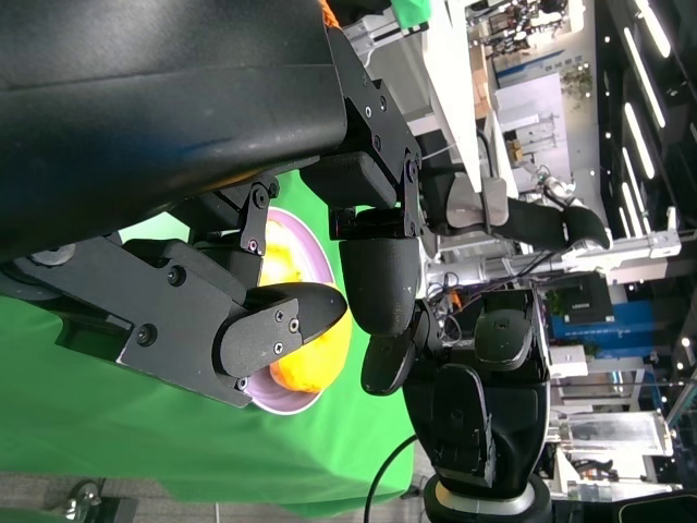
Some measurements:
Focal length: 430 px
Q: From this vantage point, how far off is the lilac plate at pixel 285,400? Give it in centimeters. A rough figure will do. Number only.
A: 40
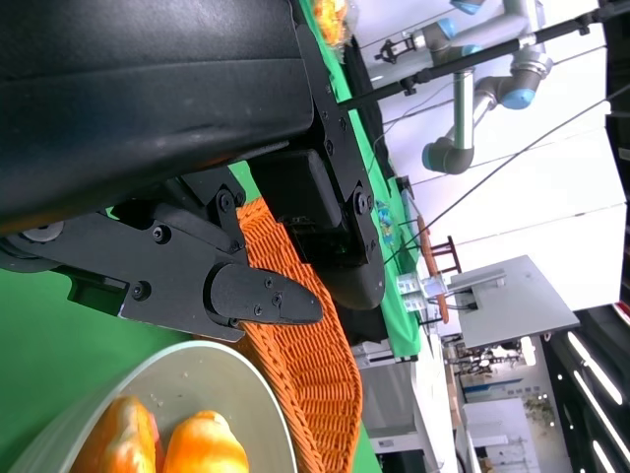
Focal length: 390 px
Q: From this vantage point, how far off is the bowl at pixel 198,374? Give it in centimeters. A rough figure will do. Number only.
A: 28
